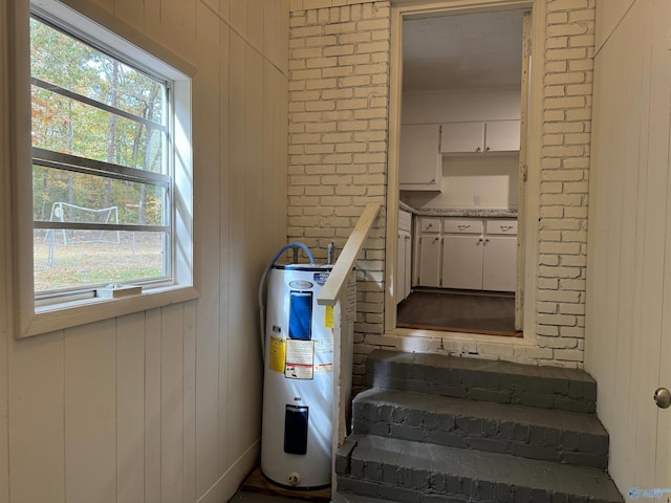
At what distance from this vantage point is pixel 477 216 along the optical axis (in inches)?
193

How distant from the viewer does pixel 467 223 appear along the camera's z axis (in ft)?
16.3

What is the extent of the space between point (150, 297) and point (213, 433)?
86 centimetres

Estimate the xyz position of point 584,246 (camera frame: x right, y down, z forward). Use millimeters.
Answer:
(1425, -27, 2336)

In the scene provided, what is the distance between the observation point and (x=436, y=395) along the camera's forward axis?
7.49 feet

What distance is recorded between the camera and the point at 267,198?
2504 mm

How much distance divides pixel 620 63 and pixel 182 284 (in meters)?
2.20

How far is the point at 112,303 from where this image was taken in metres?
1.34

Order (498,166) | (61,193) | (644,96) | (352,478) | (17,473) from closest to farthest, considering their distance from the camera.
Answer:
(17,473) < (61,193) < (644,96) < (352,478) < (498,166)

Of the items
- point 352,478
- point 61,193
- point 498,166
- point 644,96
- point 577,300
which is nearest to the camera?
point 61,193

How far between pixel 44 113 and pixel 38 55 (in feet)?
0.53

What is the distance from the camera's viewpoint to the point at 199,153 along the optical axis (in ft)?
5.87

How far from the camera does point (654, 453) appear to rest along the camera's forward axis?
4.67 ft

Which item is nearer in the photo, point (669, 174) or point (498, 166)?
point (669, 174)

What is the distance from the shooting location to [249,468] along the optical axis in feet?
7.58

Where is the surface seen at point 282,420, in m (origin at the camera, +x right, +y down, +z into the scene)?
(-0.29, 0.91, 2.20)

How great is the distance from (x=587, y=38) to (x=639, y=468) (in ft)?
7.18

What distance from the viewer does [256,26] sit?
2287mm

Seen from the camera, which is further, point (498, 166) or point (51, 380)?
point (498, 166)

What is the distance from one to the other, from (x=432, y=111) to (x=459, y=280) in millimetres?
2127

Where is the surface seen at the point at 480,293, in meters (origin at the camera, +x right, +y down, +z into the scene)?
(1.76, 0.52, 4.95)

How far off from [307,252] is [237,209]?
1.45 ft
